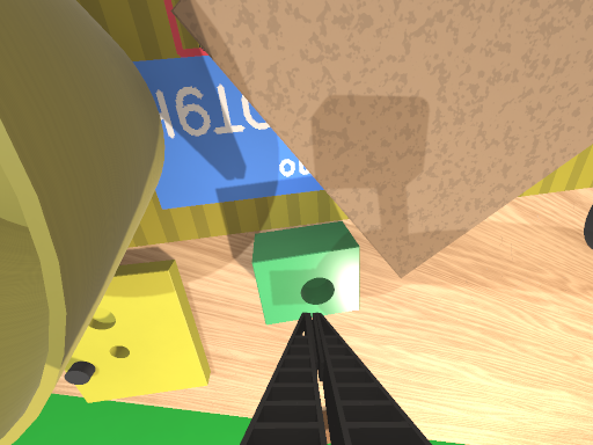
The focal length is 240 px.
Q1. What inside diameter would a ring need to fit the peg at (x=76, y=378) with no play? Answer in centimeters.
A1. 1.6

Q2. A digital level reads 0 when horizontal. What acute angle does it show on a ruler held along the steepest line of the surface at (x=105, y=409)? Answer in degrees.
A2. 90

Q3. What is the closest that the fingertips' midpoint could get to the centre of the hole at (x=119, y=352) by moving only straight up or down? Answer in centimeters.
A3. 15.1

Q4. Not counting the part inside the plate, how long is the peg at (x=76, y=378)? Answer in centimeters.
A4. 0.7

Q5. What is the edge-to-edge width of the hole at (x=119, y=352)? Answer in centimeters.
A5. 1.4

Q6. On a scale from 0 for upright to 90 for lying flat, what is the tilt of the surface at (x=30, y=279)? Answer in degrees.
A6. 13

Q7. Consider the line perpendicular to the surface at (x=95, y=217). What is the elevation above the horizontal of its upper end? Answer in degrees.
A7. 11

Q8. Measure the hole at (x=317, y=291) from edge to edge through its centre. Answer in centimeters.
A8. 2.1

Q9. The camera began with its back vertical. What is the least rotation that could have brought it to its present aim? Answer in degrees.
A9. 65

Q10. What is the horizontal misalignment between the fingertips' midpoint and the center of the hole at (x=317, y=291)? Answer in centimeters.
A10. 1.0

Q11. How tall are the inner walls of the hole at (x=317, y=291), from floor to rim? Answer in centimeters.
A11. 1.6

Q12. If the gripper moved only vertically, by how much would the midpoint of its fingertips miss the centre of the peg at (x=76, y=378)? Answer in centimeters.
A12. 18.4

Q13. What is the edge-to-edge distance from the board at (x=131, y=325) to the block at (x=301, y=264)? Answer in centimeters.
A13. 5.8

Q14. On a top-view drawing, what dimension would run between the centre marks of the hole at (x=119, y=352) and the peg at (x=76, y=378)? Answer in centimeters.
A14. 3.2

